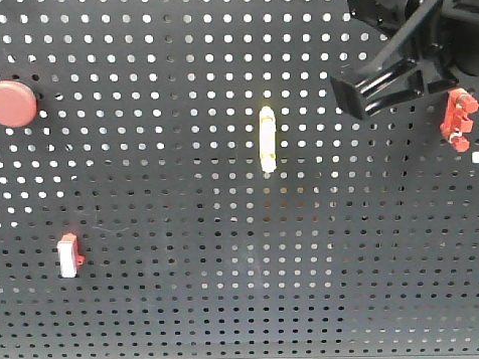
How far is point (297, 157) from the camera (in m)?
0.450
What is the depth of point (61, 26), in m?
0.393
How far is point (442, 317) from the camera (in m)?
0.533
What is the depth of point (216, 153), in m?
0.446
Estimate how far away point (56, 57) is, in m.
0.404
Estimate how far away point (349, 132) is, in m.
0.438
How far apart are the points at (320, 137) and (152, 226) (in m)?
0.181
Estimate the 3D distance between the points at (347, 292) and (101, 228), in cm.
25.6
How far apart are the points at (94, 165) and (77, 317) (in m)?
0.184
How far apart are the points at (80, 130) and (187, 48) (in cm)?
12.0
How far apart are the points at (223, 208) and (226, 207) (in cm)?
0.3
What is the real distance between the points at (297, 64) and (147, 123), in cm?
13.8
